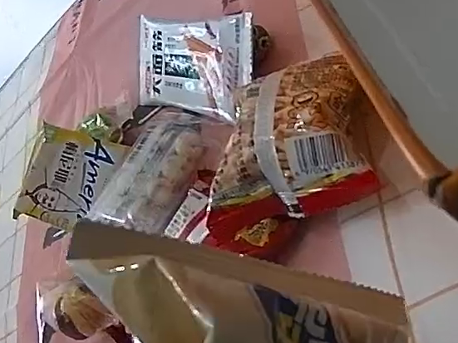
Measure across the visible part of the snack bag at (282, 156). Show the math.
Real span: about 6.3 cm
Edge pixels: (258, 81), (302, 217)
Span in pixels = sqrt((302 - 258)^2 + (217 - 81)^2) = 143 px
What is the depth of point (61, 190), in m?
0.380
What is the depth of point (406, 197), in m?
0.257
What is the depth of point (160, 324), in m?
0.108
